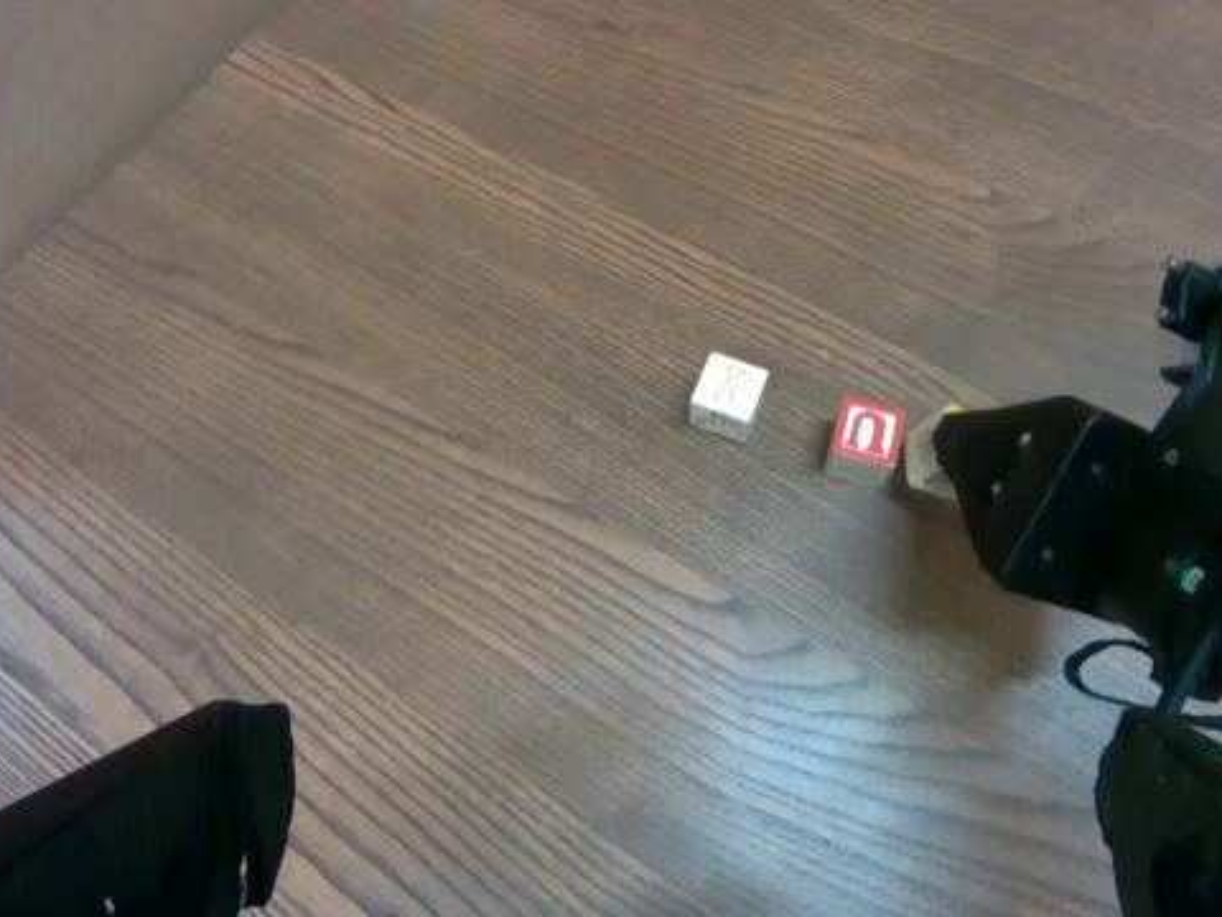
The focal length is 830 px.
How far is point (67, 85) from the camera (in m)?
0.461
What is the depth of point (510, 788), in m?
0.365
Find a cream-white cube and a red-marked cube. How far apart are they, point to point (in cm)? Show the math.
Cream-white cube: pixel (729, 390), depth: about 39.9 cm
Red-marked cube: pixel (864, 444), depth: about 38.5 cm
Offset in the image plane: about 6.7 cm
Depth offset = 39.9 - 38.5 = 1.4 cm
Distance = sqrt(offset in the image plane^2 + depth offset^2) = sqrt(6.7^2 + 1.4^2) = 6.8 cm
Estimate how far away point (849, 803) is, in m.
0.359
